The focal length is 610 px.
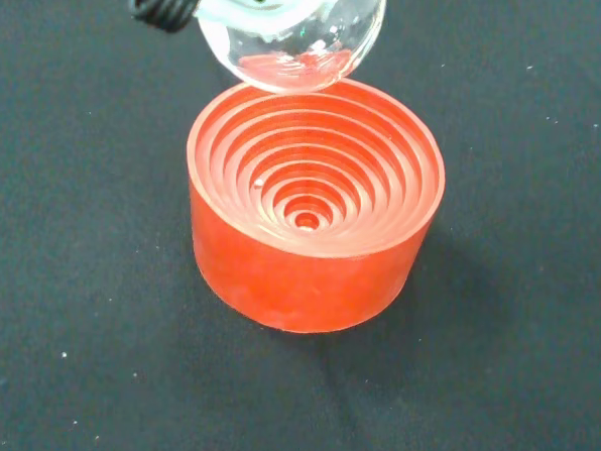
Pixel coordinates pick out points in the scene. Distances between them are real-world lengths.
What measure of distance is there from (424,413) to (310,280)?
0.065 meters

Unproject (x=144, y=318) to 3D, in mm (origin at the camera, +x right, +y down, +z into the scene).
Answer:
(-59, 35, 234)

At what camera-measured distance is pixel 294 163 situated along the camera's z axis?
0.262 meters

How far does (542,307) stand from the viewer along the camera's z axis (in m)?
0.259

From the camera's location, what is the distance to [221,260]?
225mm

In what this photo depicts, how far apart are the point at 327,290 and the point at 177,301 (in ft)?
0.203

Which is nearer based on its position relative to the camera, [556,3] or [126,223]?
[126,223]

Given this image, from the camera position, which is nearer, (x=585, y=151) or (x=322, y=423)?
(x=322, y=423)

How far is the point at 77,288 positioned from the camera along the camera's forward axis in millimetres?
238

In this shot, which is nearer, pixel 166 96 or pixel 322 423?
pixel 322 423

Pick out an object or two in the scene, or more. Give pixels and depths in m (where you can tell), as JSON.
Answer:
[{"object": "round-bottom flask", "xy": [288, 41]}, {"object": "red stand", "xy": [314, 216], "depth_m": 0.268}]

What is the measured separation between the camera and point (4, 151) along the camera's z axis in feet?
0.905

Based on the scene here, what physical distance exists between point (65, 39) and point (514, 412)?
28.1 centimetres

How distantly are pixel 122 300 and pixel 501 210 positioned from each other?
0.175 m

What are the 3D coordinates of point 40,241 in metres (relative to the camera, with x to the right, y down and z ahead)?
(-0.103, 0.006, 0.249)

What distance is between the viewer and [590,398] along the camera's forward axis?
0.235 metres

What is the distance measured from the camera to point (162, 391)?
21.7 centimetres

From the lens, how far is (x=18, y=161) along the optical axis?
273 mm
